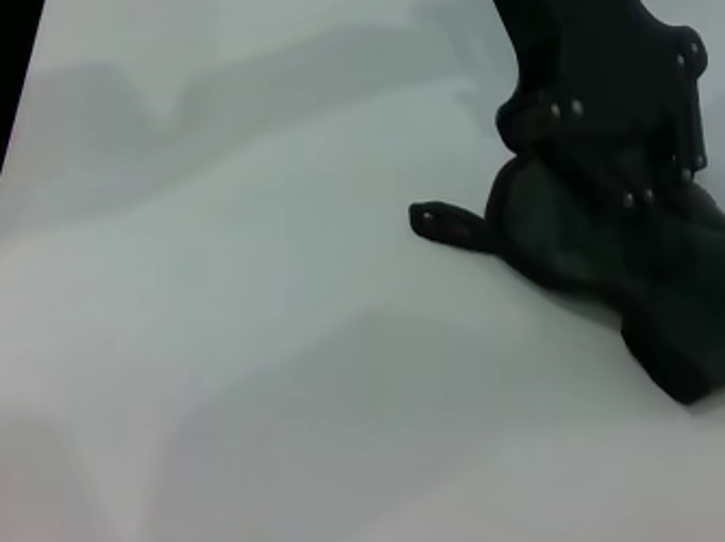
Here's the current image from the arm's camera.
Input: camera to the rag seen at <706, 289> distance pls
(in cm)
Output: Roughly 42.2 cm
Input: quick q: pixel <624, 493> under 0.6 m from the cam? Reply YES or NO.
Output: YES
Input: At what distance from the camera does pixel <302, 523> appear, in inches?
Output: Roughly 15.7 in
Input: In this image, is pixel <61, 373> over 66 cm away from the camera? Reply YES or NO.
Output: NO
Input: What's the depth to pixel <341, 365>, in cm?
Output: Roughly 44.7 cm
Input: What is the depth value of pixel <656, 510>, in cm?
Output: Roughly 39.4 cm
